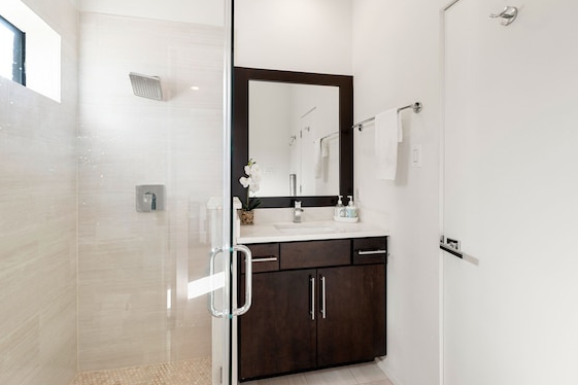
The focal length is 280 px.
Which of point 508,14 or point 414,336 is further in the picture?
point 414,336

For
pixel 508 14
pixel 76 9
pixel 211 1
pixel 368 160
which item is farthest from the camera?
pixel 368 160

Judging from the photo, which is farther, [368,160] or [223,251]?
[368,160]

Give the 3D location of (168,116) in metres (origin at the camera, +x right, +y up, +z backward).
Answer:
(-0.65, 0.41, -1.47)

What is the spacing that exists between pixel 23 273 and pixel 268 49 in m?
1.93

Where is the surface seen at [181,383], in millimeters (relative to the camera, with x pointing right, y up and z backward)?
(-552, -979, -1448)

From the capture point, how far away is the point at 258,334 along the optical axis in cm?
159

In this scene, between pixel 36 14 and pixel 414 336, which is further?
pixel 414 336

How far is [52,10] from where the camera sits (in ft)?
3.88

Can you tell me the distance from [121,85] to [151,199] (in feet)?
1.93

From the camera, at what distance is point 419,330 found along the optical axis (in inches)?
58.9

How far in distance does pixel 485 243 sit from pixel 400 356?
0.94 m

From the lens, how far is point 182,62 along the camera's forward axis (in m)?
1.51

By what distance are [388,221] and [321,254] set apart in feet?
1.58

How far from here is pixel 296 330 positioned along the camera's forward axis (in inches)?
65.0

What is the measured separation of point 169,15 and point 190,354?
1.88 metres

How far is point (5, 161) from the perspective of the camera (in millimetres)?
1004

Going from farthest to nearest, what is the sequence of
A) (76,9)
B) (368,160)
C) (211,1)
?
1. (368,160)
2. (211,1)
3. (76,9)

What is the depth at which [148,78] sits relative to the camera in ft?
4.64

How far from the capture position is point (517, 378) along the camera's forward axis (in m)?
1.00

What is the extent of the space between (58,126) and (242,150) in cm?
108

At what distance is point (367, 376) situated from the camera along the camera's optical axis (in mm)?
1781

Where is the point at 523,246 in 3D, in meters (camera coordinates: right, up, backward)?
(0.79, -0.18, -0.97)
